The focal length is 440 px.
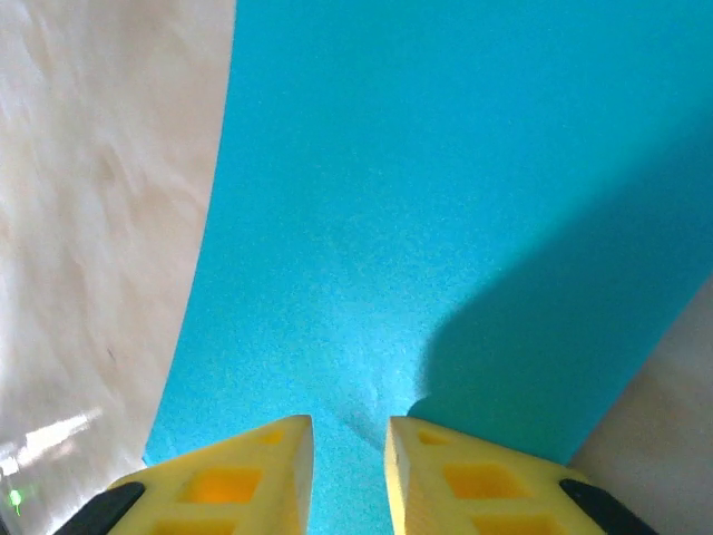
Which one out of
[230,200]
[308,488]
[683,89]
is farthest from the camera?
[230,200]

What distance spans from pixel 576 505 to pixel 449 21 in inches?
2.96

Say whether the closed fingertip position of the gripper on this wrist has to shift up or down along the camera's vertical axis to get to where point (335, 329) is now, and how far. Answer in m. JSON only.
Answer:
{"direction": "up", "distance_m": 0.023}

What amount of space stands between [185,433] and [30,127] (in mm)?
143

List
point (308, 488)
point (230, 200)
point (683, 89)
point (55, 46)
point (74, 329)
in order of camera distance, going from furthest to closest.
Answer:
point (74, 329) > point (55, 46) > point (230, 200) > point (308, 488) > point (683, 89)

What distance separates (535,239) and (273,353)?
0.227ft

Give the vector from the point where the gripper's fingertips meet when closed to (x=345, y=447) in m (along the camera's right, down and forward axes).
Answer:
(-0.003, 0.005, 0.006)

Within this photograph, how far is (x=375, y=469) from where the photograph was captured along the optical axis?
9.5cm

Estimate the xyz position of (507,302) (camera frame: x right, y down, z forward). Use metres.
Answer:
(0.025, 0.005, 0.072)

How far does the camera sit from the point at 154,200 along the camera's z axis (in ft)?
0.438

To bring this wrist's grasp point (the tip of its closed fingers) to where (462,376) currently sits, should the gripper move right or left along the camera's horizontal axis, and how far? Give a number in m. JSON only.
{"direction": "right", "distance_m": 0.019}

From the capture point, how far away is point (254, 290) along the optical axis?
0.365ft

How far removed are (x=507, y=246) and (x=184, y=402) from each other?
0.113 metres

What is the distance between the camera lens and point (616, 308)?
0.063 m

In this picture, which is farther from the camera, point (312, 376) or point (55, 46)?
point (55, 46)

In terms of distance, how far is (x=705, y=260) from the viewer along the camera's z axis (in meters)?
0.057

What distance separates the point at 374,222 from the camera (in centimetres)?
8.6

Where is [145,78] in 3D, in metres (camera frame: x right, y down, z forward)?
(-0.062, -0.057, 0.127)

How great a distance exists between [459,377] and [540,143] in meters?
0.042

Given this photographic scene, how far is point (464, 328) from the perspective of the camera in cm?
7.8

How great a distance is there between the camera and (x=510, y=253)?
0.234 feet

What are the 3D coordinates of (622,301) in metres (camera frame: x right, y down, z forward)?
(0.038, 0.004, 0.063)

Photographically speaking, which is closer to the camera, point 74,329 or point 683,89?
point 683,89

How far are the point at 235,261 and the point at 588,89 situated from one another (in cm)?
8.6

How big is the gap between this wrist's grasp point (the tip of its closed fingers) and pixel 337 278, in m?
0.034

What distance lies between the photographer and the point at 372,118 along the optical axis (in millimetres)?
83

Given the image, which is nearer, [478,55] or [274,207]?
[478,55]
